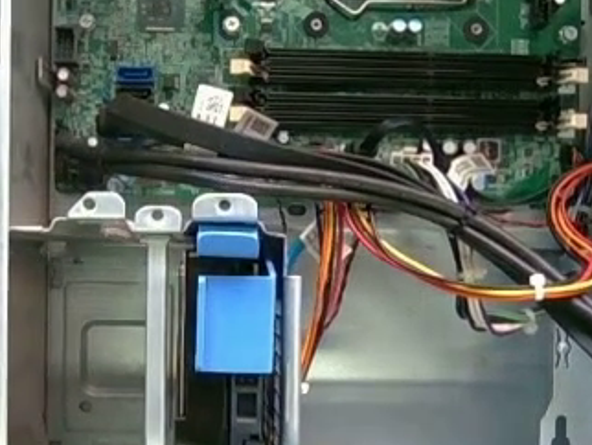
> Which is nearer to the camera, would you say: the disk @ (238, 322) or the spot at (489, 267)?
The disk @ (238, 322).
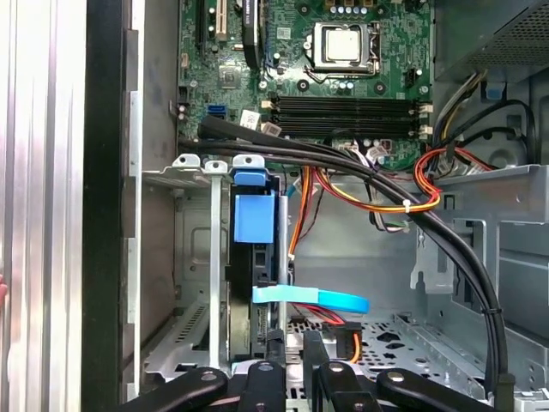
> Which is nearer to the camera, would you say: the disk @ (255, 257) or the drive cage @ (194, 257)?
The disk.
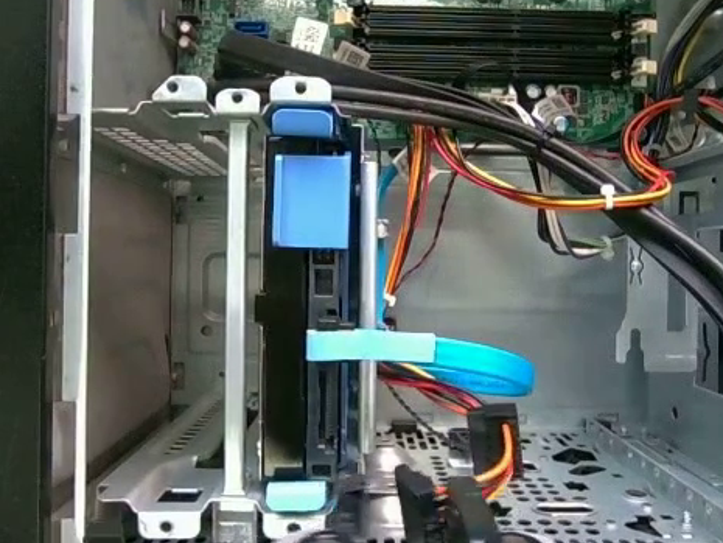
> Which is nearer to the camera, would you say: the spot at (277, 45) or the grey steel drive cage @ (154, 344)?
The spot at (277, 45).
